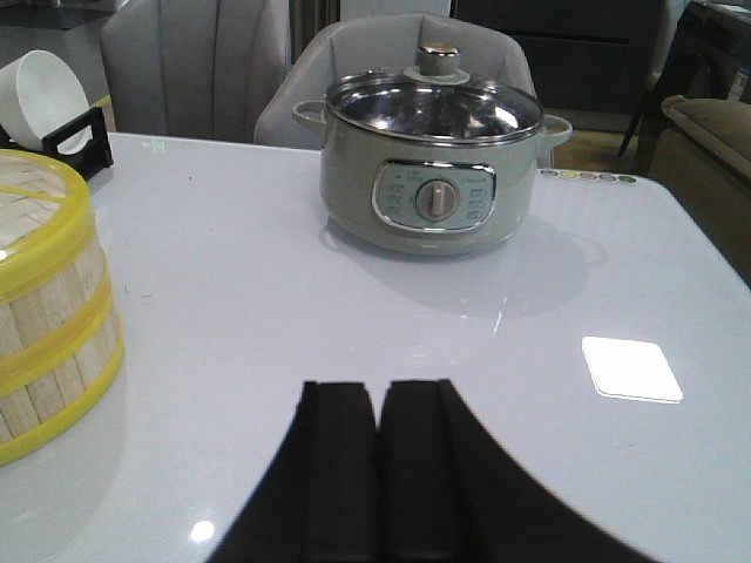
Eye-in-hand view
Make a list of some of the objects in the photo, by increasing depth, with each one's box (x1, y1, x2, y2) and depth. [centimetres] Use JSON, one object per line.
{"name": "yellow bamboo steamer", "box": [0, 150, 123, 466], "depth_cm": 38.6}
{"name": "gray electric cooking pot", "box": [292, 43, 571, 255], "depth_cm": 54.4}
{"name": "white cup", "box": [0, 50, 92, 154], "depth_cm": 69.2}
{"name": "black cup holder", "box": [0, 107, 114, 179], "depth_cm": 74.7}
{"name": "gray upholstered chair", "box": [255, 13, 534, 149], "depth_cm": 96.0}
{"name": "brown sofa", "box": [648, 96, 751, 286], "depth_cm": 140.2}
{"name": "gray upholstered chair", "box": [101, 0, 291, 142], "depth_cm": 145.0}

